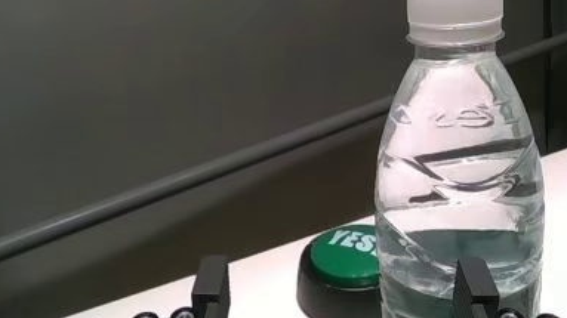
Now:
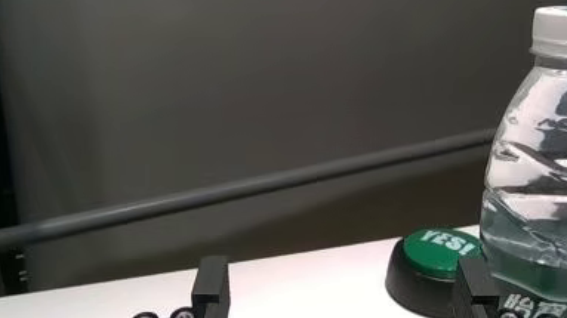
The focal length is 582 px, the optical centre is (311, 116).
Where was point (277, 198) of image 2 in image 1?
[192, 195]
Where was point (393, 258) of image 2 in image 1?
[301, 268]
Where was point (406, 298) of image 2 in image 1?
[321, 313]
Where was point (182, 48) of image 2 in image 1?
[57, 48]
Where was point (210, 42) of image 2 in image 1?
[89, 38]
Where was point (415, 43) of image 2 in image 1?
[316, 11]
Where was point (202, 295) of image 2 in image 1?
on the gripper
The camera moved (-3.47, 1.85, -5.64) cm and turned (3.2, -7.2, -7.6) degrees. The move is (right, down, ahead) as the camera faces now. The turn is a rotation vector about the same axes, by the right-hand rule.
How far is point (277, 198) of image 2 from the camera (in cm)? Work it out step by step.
In image 1: (192, 195)
Lens distortion: small
With the camera's turn undone = (192, 195) rotated by (-3.2, 7.2, 7.6) degrees = (254, 215)
Disparity in x = 254 - 277 = -23 px
Pixels from centre = 254 - 311 = -57 px
Depth = (focal length × move right - pixels from centre × move ahead) / disparity = (582 × (-3.47) - (-57) × (-5.64)) / (-23) = (-2019.54 - 321.48) / (-23) = -2341.02 / (-23) = 101.8 cm
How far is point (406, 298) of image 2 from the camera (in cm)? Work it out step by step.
In image 1: (321, 313)
Lens distortion: small
With the camera's turn undone = (321, 313) rotated by (-3.2, 7.2, 7.6) degrees = (366, 356)
Disparity in y = 356 - 298 = 58 px
Pixels from centre = 356 - 116 = 240 px
Depth = (focal length × move down - pixels from centre × move ahead) / disparity = (582 × 1.85 - 240 × (-5.64)) / 58 = (1076.7 - (-1353.6)) / 58 = 2430.3 / 58 = 41.9 cm
